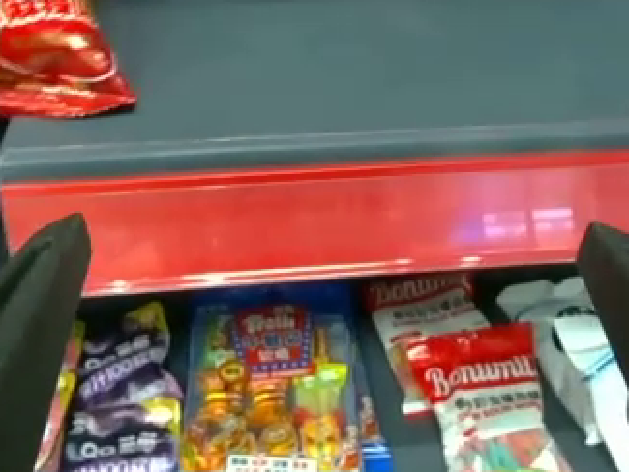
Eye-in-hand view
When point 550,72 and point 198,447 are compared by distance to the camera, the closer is point 550,72.
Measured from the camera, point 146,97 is 241 millimetres away.
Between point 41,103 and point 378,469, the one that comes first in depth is point 41,103.
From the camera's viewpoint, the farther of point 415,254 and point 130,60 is point 130,60.
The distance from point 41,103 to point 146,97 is 37 millimetres.
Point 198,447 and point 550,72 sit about 392 millimetres from each other.
